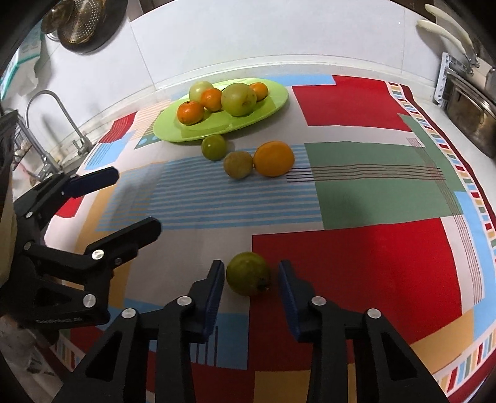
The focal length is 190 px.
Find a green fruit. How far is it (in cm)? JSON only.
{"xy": [248, 272], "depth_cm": 10.7}
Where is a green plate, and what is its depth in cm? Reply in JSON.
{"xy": [272, 102], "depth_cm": 23.6}
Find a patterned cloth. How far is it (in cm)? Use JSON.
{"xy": [356, 198], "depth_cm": 14.8}
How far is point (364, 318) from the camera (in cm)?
6.2
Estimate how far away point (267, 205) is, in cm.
15.9
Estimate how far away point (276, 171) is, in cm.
16.1
